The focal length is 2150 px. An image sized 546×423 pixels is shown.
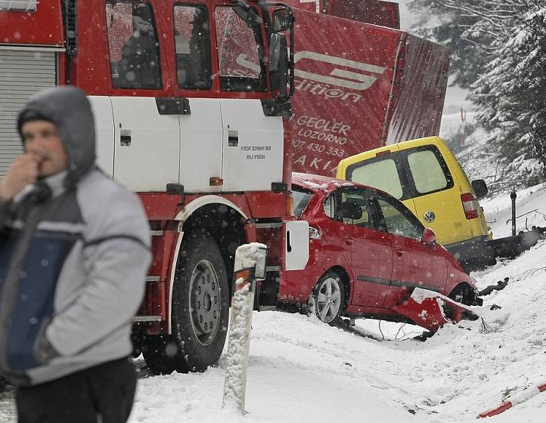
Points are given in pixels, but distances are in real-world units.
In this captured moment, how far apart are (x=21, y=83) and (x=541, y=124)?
118 ft

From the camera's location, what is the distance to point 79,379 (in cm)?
663

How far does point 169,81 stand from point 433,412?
134 inches

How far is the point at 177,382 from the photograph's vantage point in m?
15.3

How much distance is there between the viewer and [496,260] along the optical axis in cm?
3422

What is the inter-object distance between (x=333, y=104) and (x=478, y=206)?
18.7 feet

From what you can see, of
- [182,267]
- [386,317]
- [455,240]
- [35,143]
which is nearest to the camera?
[35,143]

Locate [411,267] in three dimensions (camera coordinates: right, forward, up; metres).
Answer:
(1.62, 25.17, -0.65)

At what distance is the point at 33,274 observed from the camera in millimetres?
6359

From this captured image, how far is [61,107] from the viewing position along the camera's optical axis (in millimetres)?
6441

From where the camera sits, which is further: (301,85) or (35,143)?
(301,85)

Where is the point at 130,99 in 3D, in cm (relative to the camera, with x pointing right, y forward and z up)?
(-105, 1581, 83)

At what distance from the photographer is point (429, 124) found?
42.9m

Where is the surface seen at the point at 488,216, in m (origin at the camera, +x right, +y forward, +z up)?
(5.75, 57.32, -0.13)

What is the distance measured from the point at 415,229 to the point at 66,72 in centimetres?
1095

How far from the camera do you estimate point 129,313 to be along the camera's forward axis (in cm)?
652

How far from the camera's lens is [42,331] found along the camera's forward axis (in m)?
6.27

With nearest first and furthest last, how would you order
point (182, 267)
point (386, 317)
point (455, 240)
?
point (182, 267) → point (386, 317) → point (455, 240)

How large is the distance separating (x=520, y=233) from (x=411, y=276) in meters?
10.4

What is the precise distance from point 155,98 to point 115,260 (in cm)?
977

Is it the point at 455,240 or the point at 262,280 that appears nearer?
the point at 262,280

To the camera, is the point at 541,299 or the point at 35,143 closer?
the point at 35,143

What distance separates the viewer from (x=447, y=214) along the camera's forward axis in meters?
31.5
